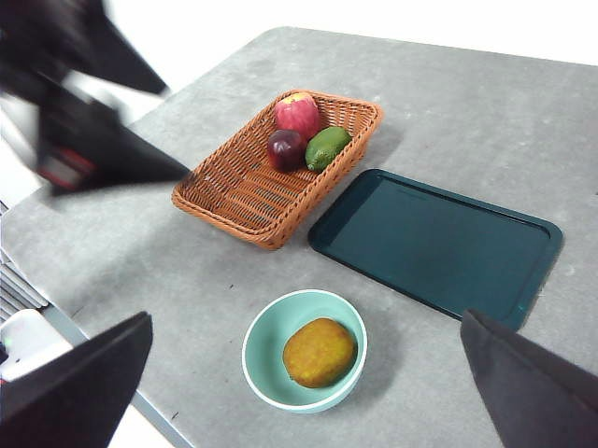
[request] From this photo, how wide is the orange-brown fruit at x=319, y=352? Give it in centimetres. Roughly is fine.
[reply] About 7 cm.
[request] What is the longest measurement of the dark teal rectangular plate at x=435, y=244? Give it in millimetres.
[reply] About 271 mm.
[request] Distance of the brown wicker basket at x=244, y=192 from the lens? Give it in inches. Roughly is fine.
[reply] About 25 in.
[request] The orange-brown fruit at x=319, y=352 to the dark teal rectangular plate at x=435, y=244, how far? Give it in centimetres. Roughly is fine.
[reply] About 20 cm.
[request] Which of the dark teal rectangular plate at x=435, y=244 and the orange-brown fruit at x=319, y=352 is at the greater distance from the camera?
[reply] The dark teal rectangular plate.
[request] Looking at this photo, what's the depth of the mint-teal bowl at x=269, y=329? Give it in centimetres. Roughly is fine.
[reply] About 44 cm.
